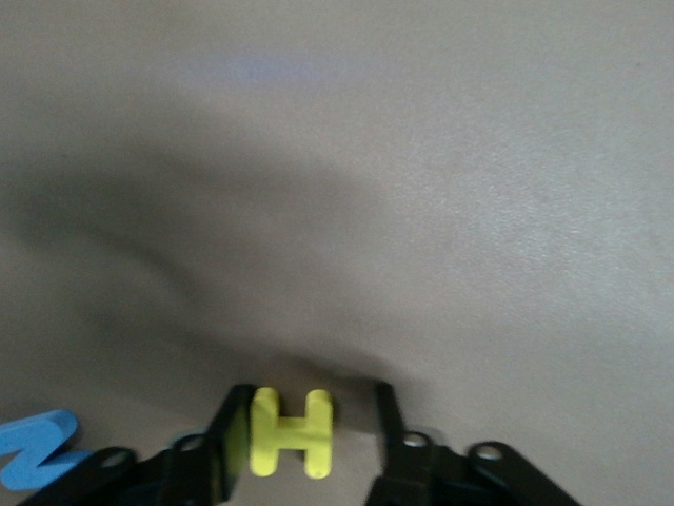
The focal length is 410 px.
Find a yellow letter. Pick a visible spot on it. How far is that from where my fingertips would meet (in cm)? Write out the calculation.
Where the fingertips would meet: at (312, 403), depth ≈ 16.4 cm
Yellow letter: at (272, 432), depth ≈ 14.0 cm
Forward = object depth - fingertip depth = 14.0 - 16.4 = -2.4 cm
Right of the fingertips ≈ -1.2 cm
Down from the fingertips ≈ 0.2 cm
Straight-line distance = √(forward² + right² + down²) = √((-2.4)² + (-1.2)² + 0.2²) = 2.7 cm
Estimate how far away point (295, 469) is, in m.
0.157
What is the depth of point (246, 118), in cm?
13.9
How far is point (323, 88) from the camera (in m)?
0.137
